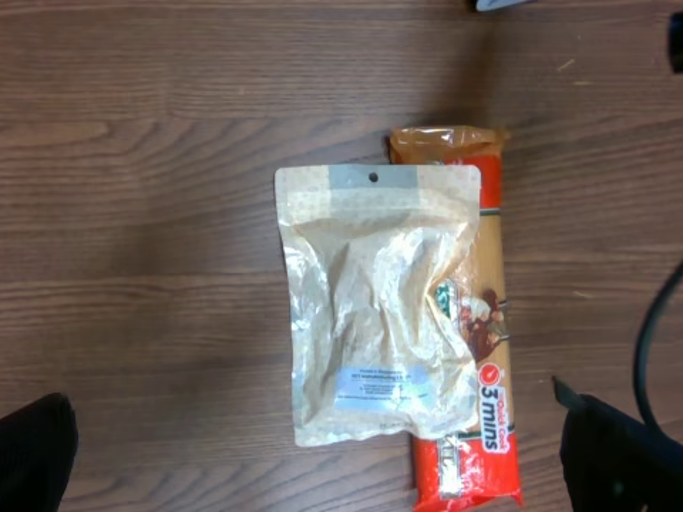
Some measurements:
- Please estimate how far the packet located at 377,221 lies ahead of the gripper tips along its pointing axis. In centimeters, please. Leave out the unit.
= 28.0
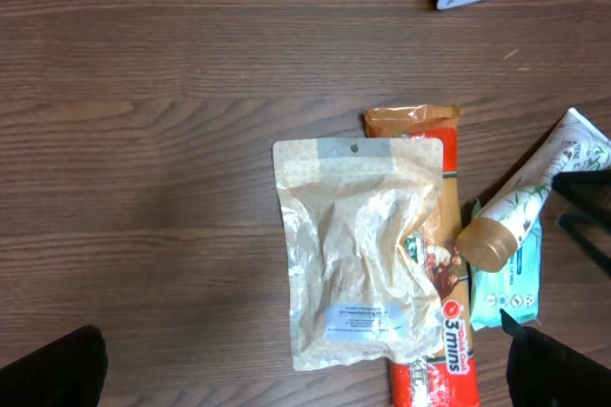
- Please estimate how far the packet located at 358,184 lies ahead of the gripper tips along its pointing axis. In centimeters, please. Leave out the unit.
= 26.0
